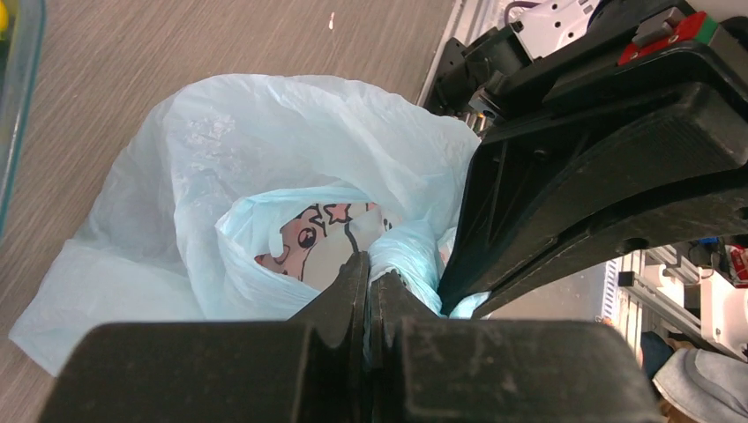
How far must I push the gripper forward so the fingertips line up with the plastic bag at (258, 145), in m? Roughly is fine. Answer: 0.10 m
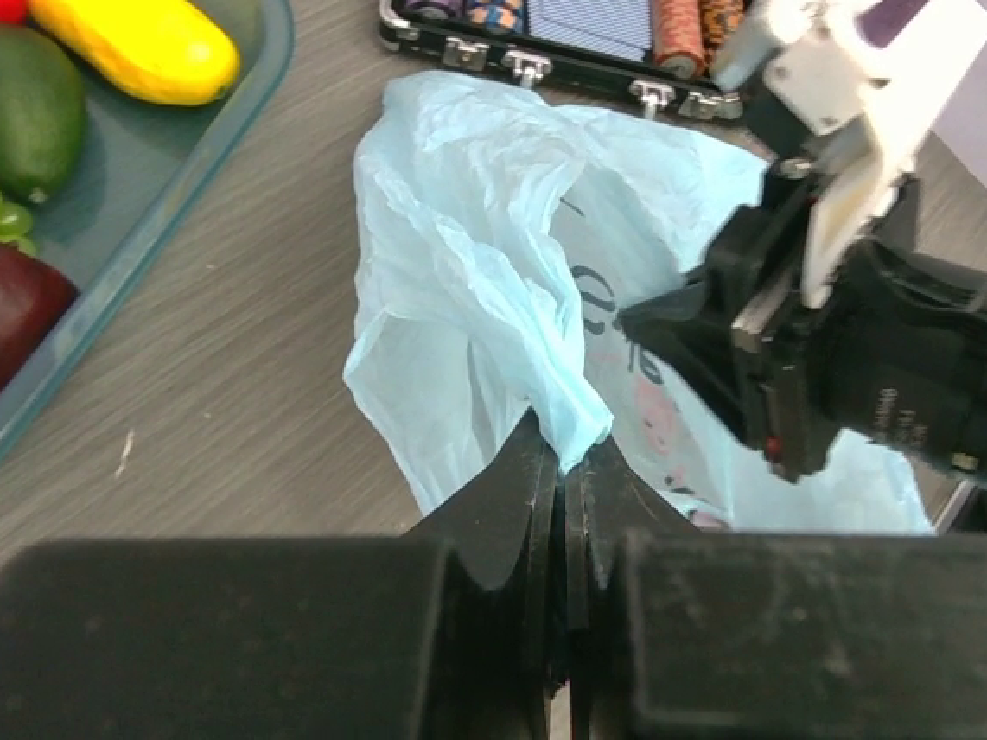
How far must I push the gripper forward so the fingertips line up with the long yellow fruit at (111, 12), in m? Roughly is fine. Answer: 0.31 m
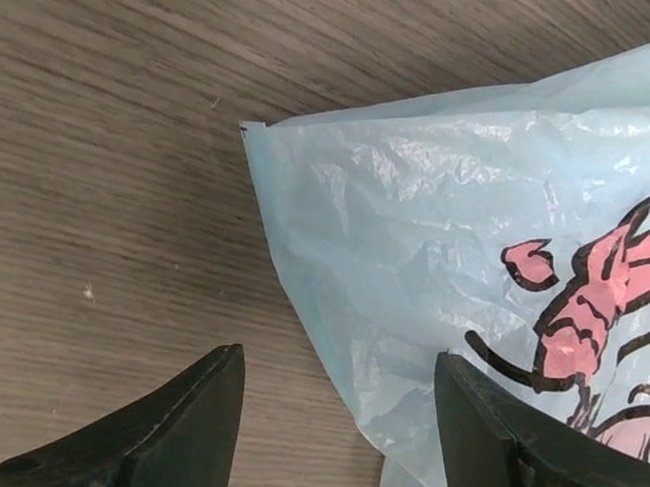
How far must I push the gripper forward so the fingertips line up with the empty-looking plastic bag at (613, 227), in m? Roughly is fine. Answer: 0.05 m
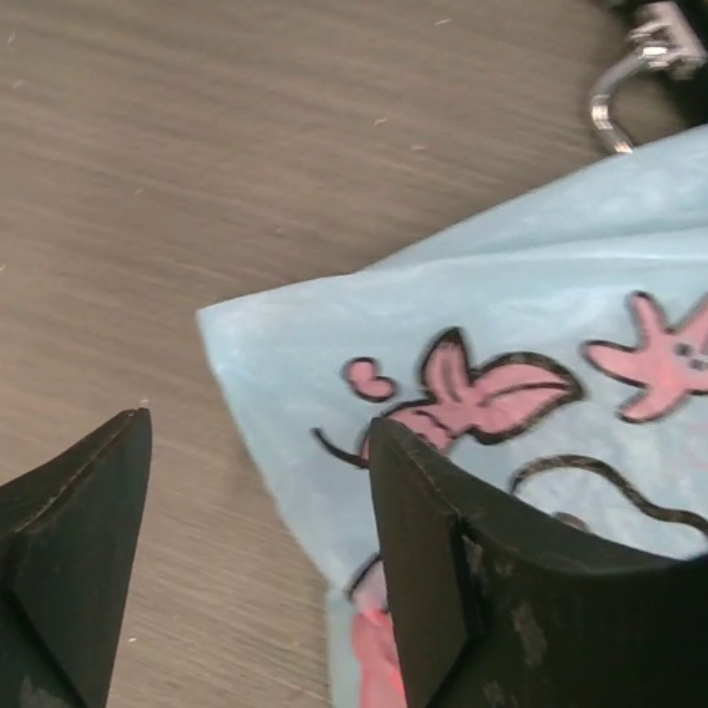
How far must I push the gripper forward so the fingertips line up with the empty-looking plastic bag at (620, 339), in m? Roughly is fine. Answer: 0.08 m
